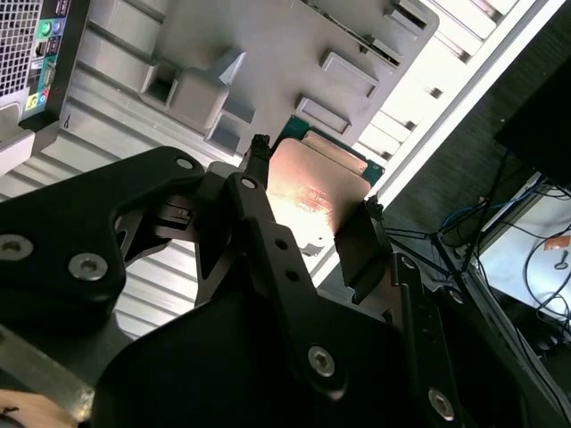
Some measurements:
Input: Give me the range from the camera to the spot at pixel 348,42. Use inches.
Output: Depth: 12.8 in.
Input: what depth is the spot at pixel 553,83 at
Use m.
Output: About 1.115 m.
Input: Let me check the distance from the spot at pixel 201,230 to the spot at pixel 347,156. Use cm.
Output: 6.5 cm or so.
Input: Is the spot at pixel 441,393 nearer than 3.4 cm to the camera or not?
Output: no
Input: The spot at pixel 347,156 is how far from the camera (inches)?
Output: Approximately 5.5 in.
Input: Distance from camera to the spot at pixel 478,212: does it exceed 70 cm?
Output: yes
